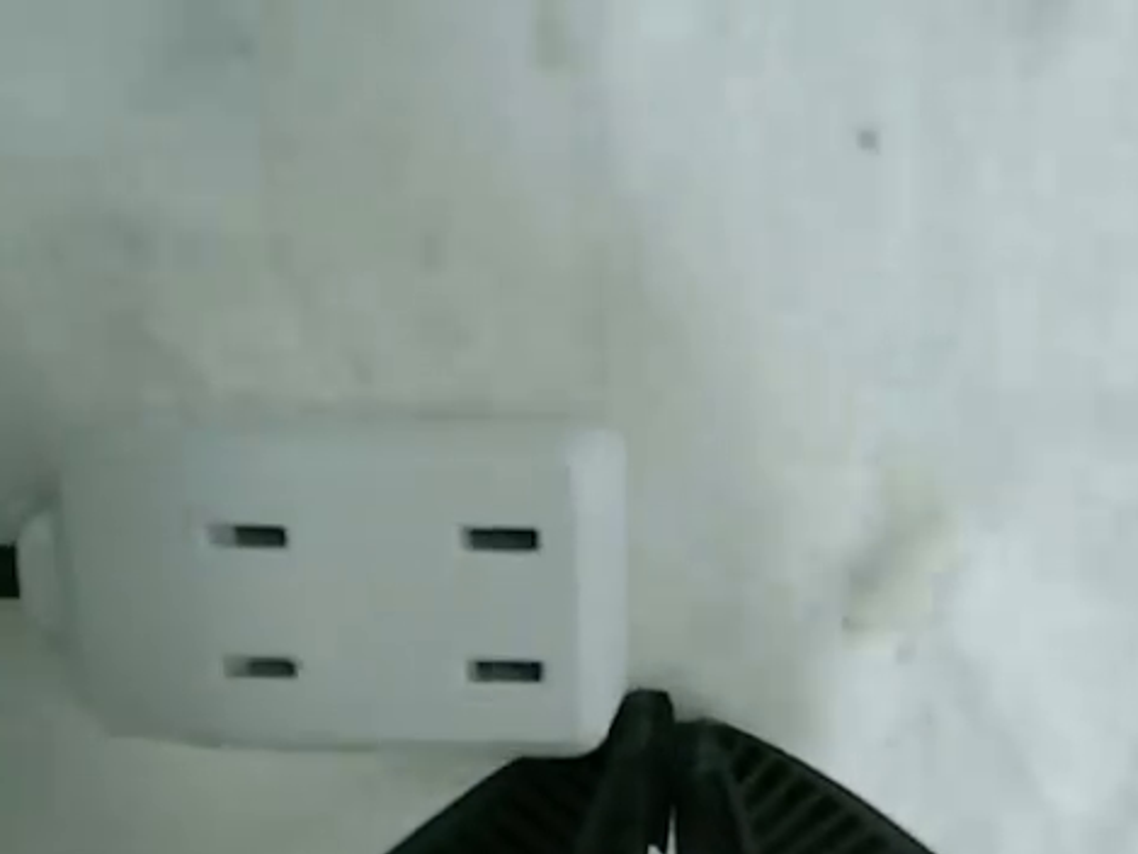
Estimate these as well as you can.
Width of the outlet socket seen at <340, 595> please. 3.7 centimetres
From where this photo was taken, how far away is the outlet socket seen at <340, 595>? 12.0 centimetres
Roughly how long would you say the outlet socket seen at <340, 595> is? 6.8 centimetres
